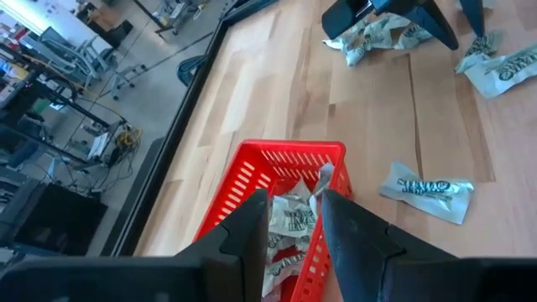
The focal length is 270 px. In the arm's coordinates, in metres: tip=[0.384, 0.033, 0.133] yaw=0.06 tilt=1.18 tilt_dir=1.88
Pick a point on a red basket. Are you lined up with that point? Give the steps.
Red basket: at (271, 163)
Spot straight below the gripper: (377, 287)
Offset right in the image ≈ -0.065 m
Offset up in the image ≈ 0.117 m
Image right, in the arm's axes = (cos(yaw), sin(yaw)) = (cos(0.06), sin(0.06)) = (0.998, 0.060)
Image up, in the arm's axes = (-sin(yaw), cos(yaw)) = (-0.060, 0.998)
Move = offset right * image right + offset up * image up = -0.065 * (0.998, 0.060) + 0.117 * (-0.060, 0.998) = (-0.072, 0.113) m
Target = tip + move = (0.384, 0.033) + (-0.072, 0.113) = (0.312, 0.146) m
Distance to move = sqrt((-0.072)^2 + 0.113^2) = 0.134 m
Lined up (within 0.02 m)? 0.134 >= 0.02, so no
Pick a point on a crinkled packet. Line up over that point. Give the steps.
Crinkled packet: at (440, 196)
Spot straight below the gripper: (377, 287)
Offset right in the image ≈ 0.060 m
Offset up in the image ≈ 0.048 m
Image right, in the arm's axes = (cos(yaw), sin(yaw)) = (cos(0.06), sin(0.06)) = (0.998, 0.060)
Image up, in the arm's axes = (-sin(yaw), cos(yaw)) = (-0.060, 0.998)
Move = offset right * image right + offset up * image up = 0.060 * (0.998, 0.060) + 0.048 * (-0.060, 0.998) = (0.057, 0.052) m
Target = tip + move = (0.384, 0.033) + (0.057, 0.052) = (0.441, 0.085) m
Distance to move = sqrt(0.057^2 + 0.052^2) = 0.077 m
Already lined up (within 0.02 m)? 0.077 >= 0.02, so no
